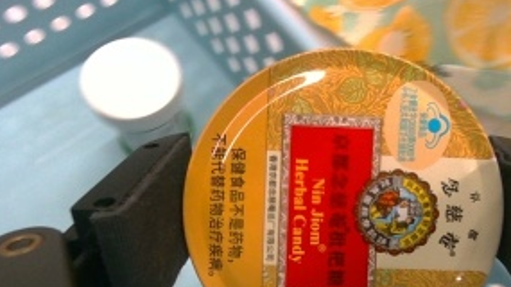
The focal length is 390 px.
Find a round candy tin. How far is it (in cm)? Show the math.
Position in the image: (343, 198)
Edge pixels: (185, 208), (501, 208)
Apparent size = 501 - 185 = 316 px
True size ≈ 6.3 cm
Distance = focal length · true size / apparent size = 390 · 6.3 / 316 = 7.8 cm
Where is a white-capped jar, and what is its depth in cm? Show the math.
Position in the image: (131, 78)
Edge pixels: (90, 106), (181, 75)
Apparent size = √((181 - 90)² + (106 - 75)²) = 96 px
True size ≈ 4.0 cm
Distance = focal length · true size / apparent size = 390 · 4.0 / 96 = 16.2 cm
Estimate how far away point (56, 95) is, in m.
0.218
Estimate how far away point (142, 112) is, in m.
0.163
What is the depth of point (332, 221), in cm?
7.8
